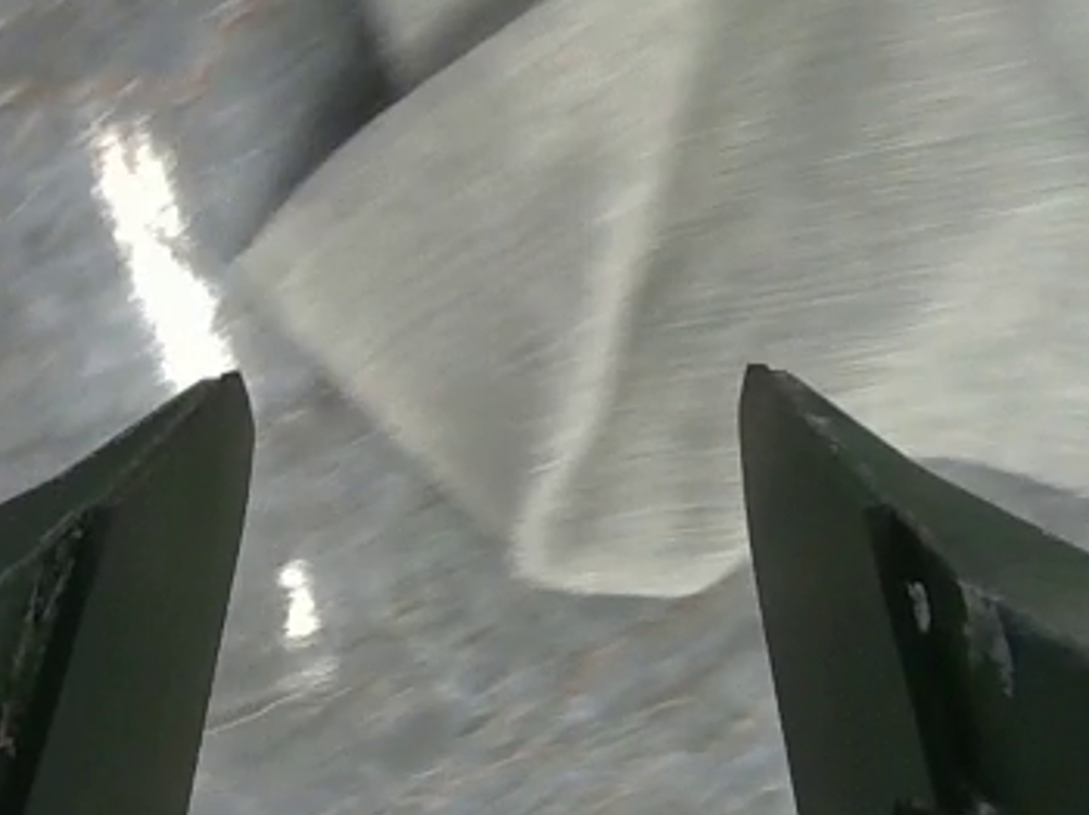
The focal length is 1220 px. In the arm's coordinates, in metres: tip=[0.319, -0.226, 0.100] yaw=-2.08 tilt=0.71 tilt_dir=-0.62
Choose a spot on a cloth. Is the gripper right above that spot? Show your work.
Cloth: pixel (975, 45)
Going straight down, the gripper lands at: (454, 270)
Gap right in the picture: about 0.101 m
Gap up in the picture: about 0.043 m
Picture right, in the arm's axes = (cos(yaw), sin(yaw)) = (cos(-2.08), sin(-2.08)) = (-0.487, -0.873)
Picture up, in the arm's axes = (-sin(yaw), cos(yaw)) = (0.873, -0.487)
Move = gap right * picture right + gap up * picture up = 0.101 * (-0.487, -0.873) + 0.043 * (0.873, -0.487) = (-0.012, -0.109) m
Target = tip + move = (0.319, -0.226) + (-0.012, -0.109) = (0.307, -0.335) m
Distance to move = sqrt((-0.012)^2 + (-0.109)^2) = 0.110 m
Lined up (within 0.02 m)? 0.110 >= 0.02, so no
